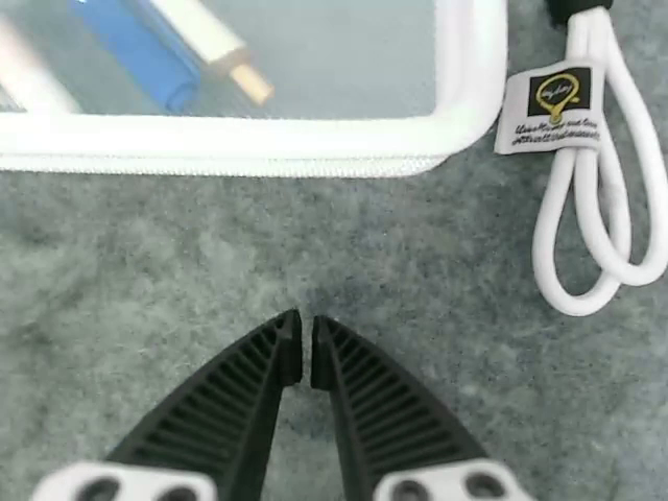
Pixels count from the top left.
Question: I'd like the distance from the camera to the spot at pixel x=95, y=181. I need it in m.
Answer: 0.137 m, roughly.

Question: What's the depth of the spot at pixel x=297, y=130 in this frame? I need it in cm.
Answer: It's 13.3 cm away.

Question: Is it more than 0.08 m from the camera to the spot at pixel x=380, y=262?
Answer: Yes.

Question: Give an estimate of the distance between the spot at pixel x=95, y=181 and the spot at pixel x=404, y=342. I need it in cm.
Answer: I'd say 10.1 cm.

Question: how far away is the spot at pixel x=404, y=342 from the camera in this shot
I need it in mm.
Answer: 134 mm, roughly.

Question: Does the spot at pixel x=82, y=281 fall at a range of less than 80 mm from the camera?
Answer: No.

